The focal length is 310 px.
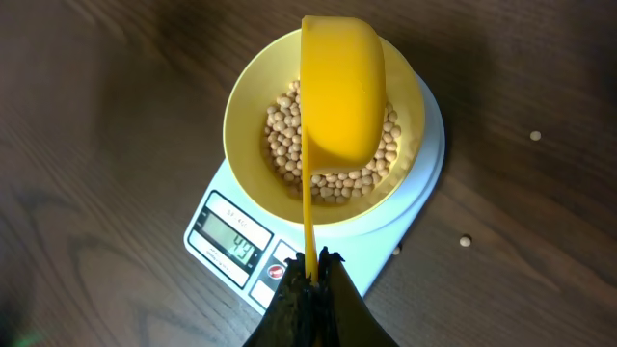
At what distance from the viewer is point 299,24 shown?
28.3 centimetres

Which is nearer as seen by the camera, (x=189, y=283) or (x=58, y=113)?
(x=189, y=283)

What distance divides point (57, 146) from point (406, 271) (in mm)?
393

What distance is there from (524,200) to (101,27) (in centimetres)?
45.3

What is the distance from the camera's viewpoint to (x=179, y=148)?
0.997 feet

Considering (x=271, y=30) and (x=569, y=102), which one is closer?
(x=569, y=102)

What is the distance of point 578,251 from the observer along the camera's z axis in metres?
0.202

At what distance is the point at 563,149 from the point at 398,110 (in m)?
0.121

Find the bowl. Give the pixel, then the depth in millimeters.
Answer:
(245, 115), 206 millimeters

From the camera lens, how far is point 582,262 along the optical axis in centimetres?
20.1

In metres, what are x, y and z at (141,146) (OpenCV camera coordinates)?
(-0.168, -0.026, 0.319)

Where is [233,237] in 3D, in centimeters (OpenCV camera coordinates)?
(-5.8, 5.4, 25.5)

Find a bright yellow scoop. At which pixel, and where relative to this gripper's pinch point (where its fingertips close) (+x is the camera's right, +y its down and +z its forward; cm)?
(339, 92), offset (1.2, -6.1, 0.9)

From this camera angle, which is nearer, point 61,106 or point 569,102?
point 569,102

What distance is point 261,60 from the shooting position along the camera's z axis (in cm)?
19.5

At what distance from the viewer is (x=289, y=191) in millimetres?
206

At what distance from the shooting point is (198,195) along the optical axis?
0.291 meters

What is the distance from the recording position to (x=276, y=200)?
7.56 inches

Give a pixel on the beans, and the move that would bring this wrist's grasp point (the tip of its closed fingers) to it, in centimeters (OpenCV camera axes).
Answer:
[281,145], offset (-1.6, -5.3, 11.8)

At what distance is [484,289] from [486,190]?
0.069 m
